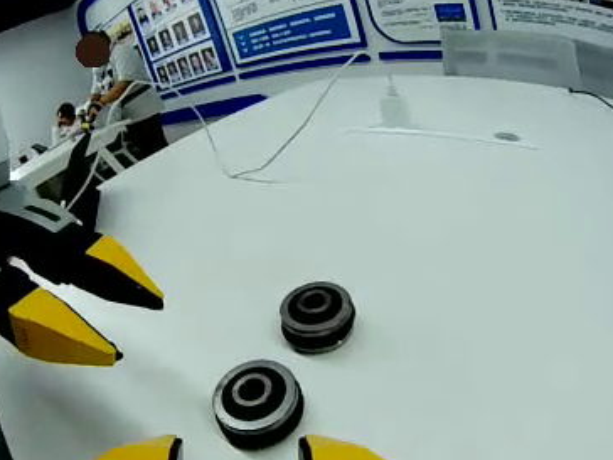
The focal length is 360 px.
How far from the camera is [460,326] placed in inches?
7.39

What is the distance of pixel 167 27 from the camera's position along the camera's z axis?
2784 mm

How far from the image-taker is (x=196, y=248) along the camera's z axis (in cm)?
32.2

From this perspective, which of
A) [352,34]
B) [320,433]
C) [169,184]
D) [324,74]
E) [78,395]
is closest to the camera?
[320,433]

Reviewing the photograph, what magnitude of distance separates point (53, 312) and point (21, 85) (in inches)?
181.39

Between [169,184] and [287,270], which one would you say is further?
[169,184]

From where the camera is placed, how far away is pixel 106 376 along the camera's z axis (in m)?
0.193

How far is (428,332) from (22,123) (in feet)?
14.987

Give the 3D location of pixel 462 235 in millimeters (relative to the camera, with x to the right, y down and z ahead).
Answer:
(124, 1, 263)

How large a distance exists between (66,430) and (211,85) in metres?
3.230

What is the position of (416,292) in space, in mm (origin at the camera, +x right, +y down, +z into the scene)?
(72, 38, 219)

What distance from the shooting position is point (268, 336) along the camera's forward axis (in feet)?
0.684

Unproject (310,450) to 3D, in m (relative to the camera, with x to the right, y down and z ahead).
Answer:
(0.003, 0.061, 0.086)

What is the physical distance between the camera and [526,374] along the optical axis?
0.488ft

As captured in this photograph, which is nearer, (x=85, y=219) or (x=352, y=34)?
(x=85, y=219)

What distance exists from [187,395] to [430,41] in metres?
2.269

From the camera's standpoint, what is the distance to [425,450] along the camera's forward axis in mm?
129

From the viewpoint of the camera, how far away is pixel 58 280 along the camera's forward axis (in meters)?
0.146

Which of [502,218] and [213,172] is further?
[213,172]

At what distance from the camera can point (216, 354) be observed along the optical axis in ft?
0.661

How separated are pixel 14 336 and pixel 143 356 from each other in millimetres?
109

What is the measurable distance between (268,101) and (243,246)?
767 mm

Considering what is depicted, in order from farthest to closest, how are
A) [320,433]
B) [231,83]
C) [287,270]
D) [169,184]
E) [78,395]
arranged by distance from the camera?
[231,83] → [169,184] → [287,270] → [78,395] → [320,433]
